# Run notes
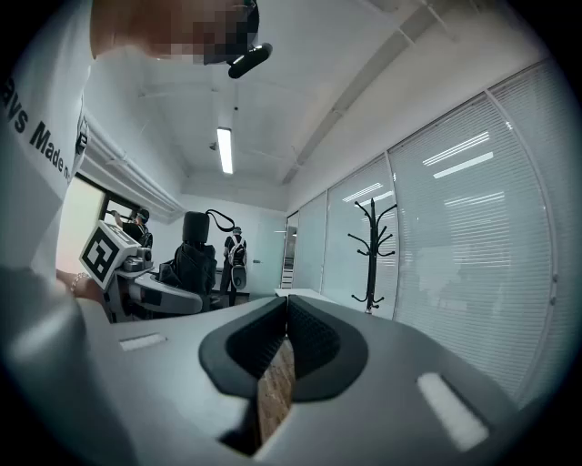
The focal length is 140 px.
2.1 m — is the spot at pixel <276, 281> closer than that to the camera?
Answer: no
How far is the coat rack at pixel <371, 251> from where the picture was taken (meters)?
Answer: 1.00 m
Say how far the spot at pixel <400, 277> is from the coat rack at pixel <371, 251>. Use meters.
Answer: 0.51 m
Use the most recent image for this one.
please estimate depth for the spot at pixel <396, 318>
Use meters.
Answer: 1.00 m
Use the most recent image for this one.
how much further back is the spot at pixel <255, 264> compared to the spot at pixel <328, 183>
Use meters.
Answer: 1.47 m
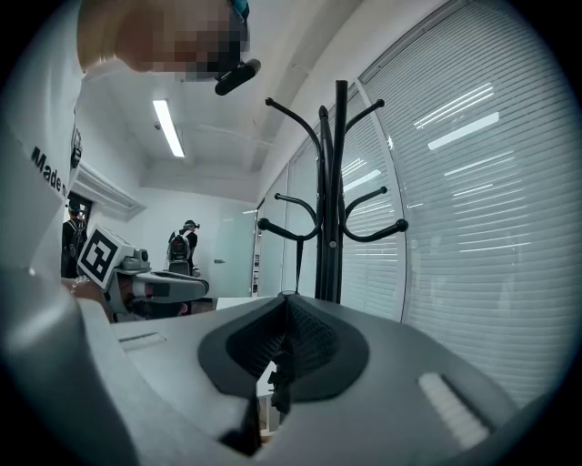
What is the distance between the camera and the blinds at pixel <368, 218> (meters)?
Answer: 0.65 m
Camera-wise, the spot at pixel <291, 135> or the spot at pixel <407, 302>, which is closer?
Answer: the spot at pixel <407, 302>
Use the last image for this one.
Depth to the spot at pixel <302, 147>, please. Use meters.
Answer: 1.50 m
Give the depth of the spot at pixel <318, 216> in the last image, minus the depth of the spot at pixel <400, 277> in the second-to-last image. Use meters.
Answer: -0.78 m
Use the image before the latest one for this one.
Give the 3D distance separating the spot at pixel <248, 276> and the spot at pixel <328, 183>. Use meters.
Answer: 3.28 m
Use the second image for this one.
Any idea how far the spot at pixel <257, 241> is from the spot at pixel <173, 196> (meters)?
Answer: 2.69 m
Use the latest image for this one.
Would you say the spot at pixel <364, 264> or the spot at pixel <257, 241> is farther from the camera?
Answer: the spot at pixel <257, 241>
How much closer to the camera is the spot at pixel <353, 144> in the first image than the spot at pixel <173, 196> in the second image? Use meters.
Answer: 1.10 m
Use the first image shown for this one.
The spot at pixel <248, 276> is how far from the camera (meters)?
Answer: 3.85 m
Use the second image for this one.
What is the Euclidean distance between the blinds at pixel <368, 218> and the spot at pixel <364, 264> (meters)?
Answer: 0.24 m
